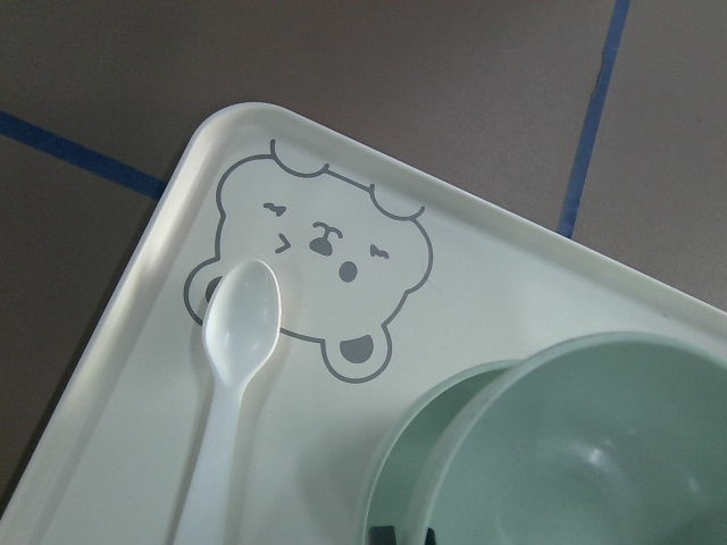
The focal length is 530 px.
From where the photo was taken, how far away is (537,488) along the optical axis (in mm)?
200

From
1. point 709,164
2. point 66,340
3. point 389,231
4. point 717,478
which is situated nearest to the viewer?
point 717,478

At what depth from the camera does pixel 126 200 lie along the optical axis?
242 millimetres

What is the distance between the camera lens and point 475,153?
0.963ft

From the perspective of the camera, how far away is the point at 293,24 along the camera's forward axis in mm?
281

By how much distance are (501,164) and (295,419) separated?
0.580 ft

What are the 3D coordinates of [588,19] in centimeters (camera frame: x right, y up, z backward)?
(14.2, 16.2, -33.3)

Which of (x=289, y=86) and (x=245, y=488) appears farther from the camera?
(x=289, y=86)

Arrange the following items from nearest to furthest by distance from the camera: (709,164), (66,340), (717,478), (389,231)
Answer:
(717,478) → (66,340) → (389,231) → (709,164)

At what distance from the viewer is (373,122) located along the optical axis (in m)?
0.282

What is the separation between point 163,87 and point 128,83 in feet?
0.051

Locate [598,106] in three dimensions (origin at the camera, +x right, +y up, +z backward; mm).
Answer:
(142, 103, -321)

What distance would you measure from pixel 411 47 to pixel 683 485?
248 mm

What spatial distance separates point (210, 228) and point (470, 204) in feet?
0.437

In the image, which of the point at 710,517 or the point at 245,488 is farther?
the point at 245,488

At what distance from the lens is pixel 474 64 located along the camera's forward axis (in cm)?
30.5

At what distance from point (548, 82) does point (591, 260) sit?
111 millimetres

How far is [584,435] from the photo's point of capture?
0.199 meters

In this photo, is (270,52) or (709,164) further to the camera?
(709,164)

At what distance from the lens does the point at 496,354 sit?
272 mm

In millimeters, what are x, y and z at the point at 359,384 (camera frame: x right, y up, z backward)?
(-2, -52, -251)

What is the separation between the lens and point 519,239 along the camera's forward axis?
28.6cm

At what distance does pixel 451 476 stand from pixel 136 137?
0.203 m
